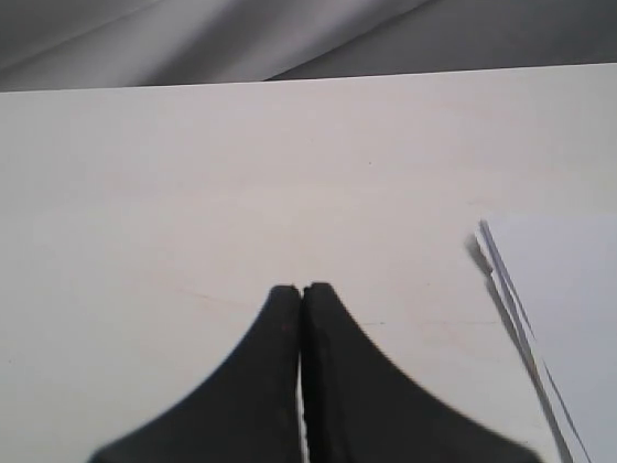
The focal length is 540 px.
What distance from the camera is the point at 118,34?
90.7 cm

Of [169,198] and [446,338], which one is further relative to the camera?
[169,198]

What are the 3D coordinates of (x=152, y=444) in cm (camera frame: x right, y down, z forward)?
(-1.7, 2.3, 5.9)

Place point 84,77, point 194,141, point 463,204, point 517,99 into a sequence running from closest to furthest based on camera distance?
point 463,204 < point 194,141 < point 517,99 < point 84,77

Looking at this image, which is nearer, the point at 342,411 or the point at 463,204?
the point at 342,411

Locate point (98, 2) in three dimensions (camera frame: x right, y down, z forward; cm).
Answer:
(-34.5, -37.6, 87.2)

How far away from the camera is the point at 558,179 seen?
478 mm

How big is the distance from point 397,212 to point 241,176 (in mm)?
146

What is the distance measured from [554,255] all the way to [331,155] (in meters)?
0.22

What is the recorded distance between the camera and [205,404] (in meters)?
0.07

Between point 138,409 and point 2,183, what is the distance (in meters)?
0.30

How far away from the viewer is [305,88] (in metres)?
0.65

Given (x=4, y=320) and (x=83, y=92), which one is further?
(x=83, y=92)

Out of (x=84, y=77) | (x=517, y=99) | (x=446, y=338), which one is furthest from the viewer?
(x=84, y=77)

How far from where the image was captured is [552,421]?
292 mm

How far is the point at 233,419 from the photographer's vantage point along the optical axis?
6.6 centimetres

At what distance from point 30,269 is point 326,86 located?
398 mm

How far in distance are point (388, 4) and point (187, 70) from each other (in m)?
0.37

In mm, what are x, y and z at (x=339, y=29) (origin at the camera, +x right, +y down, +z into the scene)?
(56, -358, 945)

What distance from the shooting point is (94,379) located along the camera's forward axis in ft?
1.05

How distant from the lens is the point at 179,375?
32.0cm

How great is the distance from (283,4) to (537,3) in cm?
45.5

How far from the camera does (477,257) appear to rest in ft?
1.30
